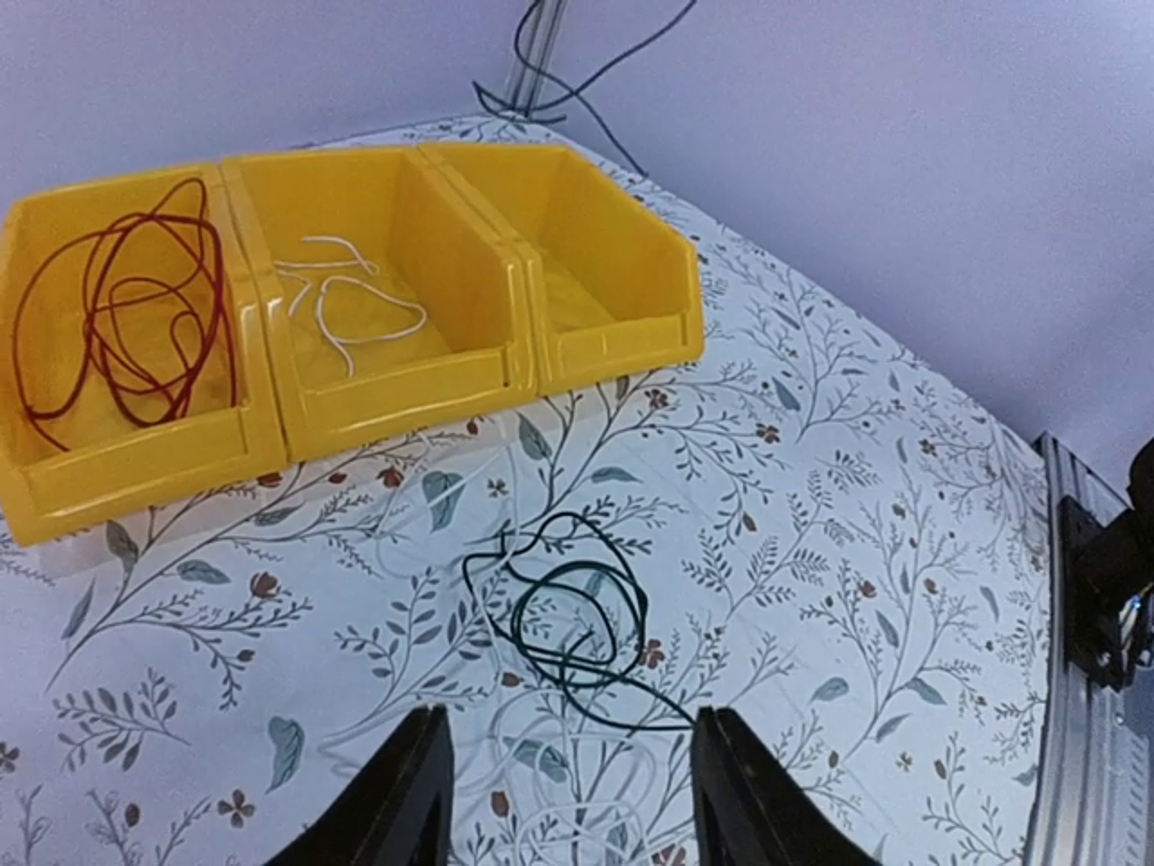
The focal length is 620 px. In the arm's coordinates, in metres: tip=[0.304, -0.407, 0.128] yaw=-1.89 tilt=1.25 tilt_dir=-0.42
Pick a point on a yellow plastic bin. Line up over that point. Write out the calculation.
Yellow plastic bin: at (615, 284)
Spot straight below the gripper: (465, 825)
Offset right in the picture ~ 0.059 m
Offset up in the picture ~ 0.312 m
Picture right, in the arm's axes = (cos(yaw), sin(yaw)) = (cos(-1.89), sin(-1.89)) = (-0.314, -0.949)
Picture up, in the arm's axes = (-sin(yaw), cos(yaw)) = (0.949, -0.314)
Move = offset right * picture right + offset up * picture up = 0.059 * (-0.314, -0.949) + 0.312 * (0.949, -0.314) = (0.278, -0.154) m
Target = tip + move = (0.304, -0.407) + (0.278, -0.154) = (0.582, -0.561) m
Length of the move = sqrt(0.278**2 + (-0.154)**2) = 0.318 m
Already lined up (within 0.02 m)? 0.318 >= 0.02, so no
